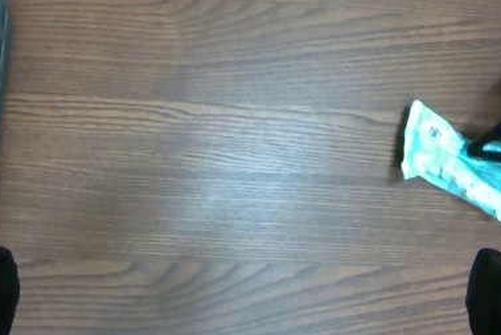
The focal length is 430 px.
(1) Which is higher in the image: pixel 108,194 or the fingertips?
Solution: Pixel 108,194.
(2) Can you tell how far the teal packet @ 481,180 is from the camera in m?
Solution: Around 0.453m.
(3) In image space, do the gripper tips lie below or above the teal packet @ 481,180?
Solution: Below.
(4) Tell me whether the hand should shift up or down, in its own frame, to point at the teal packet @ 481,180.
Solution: Down.
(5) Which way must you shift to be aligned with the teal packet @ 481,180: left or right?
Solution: Right.
